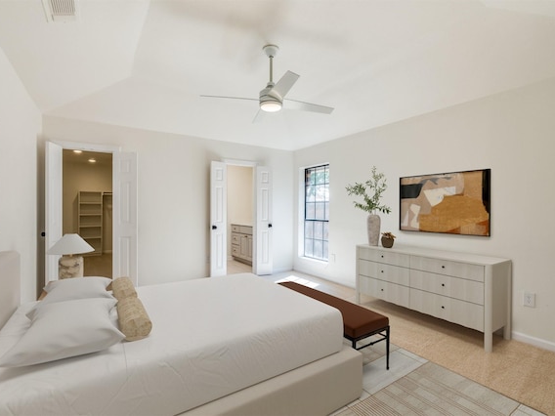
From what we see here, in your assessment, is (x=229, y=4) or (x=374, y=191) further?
(x=374, y=191)

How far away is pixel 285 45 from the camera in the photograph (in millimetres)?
2913

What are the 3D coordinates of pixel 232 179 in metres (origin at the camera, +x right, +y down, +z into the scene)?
(-1.16, -0.74, 7.55)

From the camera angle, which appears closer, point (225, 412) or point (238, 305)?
point (225, 412)

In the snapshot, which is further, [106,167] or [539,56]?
[106,167]

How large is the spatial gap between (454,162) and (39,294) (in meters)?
5.24

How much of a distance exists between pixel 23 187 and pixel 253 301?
99.9 inches

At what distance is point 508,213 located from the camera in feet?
9.53

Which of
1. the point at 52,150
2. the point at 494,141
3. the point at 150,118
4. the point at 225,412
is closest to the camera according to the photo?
the point at 225,412

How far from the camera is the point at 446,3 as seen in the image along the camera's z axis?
7.52ft

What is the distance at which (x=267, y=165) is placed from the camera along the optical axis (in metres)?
5.61

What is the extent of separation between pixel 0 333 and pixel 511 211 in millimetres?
4136

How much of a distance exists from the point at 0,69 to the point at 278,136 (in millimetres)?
3821

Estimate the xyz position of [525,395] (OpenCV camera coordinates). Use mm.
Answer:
(1738, 1318, 2010)

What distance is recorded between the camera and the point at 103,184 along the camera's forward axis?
7467 millimetres

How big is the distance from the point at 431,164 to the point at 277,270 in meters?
3.41

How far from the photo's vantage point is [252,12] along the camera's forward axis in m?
2.46

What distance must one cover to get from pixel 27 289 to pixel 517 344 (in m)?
4.89

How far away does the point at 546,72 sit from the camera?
261 centimetres

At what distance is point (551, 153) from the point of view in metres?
2.63

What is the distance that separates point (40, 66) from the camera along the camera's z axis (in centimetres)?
261

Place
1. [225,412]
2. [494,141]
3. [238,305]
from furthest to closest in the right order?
[494,141]
[238,305]
[225,412]

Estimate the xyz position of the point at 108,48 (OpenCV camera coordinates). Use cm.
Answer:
(-158, -150, 277)
